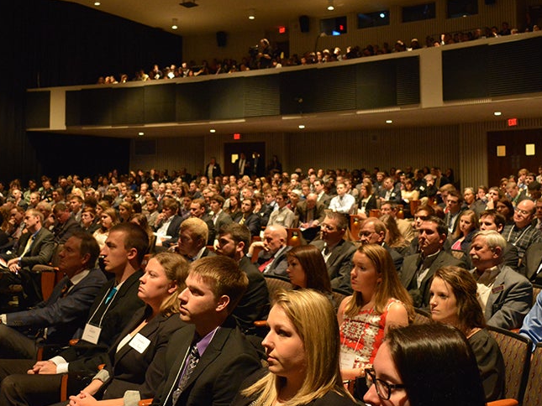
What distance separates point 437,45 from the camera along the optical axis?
39.7ft

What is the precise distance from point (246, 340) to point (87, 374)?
1.08m

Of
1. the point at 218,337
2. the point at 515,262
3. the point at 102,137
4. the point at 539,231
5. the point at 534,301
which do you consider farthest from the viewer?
the point at 102,137

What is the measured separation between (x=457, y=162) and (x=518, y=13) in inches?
152

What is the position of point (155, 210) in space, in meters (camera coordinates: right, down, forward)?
(-1.92, 0.13, 10.37)

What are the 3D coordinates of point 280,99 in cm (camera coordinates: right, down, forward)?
(21, -234, 1400)

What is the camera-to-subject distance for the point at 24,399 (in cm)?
298

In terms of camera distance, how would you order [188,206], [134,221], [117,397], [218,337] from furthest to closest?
1. [188,206]
2. [134,221]
3. [117,397]
4. [218,337]

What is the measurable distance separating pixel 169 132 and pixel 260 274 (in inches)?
569

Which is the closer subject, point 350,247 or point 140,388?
point 140,388

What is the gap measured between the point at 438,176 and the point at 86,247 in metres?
10.4

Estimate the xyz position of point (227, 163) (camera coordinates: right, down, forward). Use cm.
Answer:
(-135, -123, 1919)

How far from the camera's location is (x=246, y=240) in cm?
458

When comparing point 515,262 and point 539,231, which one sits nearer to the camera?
point 515,262

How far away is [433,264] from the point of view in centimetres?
429

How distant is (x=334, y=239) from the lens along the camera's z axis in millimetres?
5223

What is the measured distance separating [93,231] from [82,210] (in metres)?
1.17

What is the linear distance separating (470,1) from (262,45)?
5341 mm

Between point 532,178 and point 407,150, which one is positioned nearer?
point 532,178

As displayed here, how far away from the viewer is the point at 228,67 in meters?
15.9

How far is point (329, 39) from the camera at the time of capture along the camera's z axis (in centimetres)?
1750

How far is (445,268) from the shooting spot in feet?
9.12

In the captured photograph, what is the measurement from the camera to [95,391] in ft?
9.47
